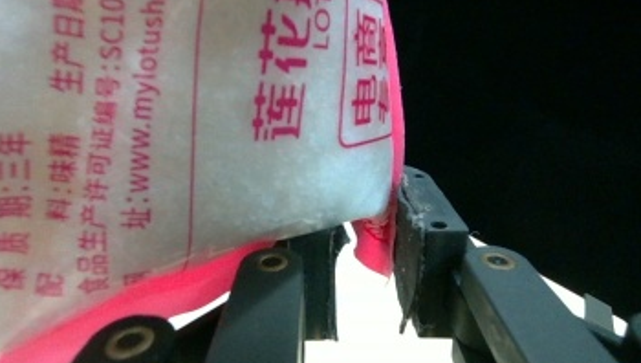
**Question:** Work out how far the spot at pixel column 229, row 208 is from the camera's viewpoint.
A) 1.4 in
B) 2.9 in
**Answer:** B)

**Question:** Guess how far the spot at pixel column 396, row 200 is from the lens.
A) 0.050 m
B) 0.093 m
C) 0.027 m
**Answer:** B)

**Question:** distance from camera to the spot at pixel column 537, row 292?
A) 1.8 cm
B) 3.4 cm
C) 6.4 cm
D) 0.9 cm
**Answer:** C)

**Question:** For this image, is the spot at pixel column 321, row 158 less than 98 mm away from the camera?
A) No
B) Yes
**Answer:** B)

